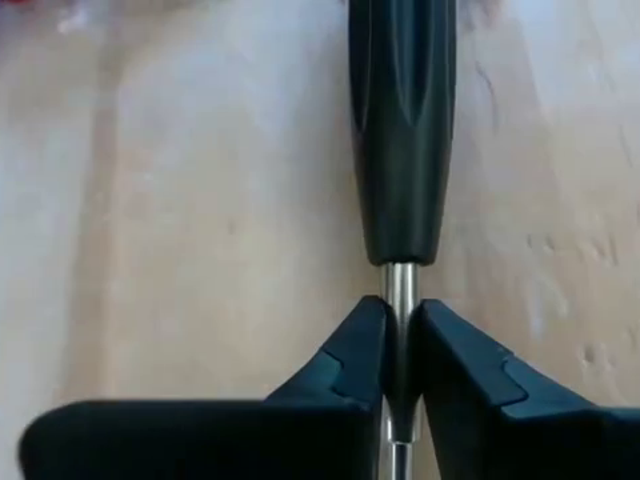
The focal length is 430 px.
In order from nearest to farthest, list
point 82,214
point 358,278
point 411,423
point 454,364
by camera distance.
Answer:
point 454,364 → point 411,423 → point 358,278 → point 82,214

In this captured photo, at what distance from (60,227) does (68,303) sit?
0.085 feet

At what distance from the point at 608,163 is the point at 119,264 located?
0.14m

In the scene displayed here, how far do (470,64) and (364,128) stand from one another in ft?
0.17

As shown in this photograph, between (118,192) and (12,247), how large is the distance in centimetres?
3.9

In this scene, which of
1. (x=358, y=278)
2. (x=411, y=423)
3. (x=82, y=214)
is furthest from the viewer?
(x=82, y=214)

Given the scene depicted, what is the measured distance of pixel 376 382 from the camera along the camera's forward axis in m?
0.07

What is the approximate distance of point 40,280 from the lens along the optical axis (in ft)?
0.46

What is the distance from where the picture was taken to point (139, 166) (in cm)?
14.4

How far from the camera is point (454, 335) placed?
80 mm

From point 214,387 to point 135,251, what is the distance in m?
0.05

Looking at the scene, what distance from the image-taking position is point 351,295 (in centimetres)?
11.8

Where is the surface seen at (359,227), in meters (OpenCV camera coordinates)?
(0.011, -0.004, 0.122)

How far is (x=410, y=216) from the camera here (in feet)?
0.32

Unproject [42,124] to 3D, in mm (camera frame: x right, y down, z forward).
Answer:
(-97, -40, 158)

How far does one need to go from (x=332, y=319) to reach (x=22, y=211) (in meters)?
0.11

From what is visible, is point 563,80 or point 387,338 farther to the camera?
point 563,80

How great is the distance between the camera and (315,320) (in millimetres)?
118

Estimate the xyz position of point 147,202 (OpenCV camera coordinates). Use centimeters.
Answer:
(-5.4, -1.2, 14.0)

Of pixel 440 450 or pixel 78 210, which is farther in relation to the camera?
pixel 78 210

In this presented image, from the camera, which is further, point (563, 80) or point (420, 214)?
point (563, 80)

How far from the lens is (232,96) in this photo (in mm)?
144

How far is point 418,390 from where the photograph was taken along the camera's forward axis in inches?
3.77
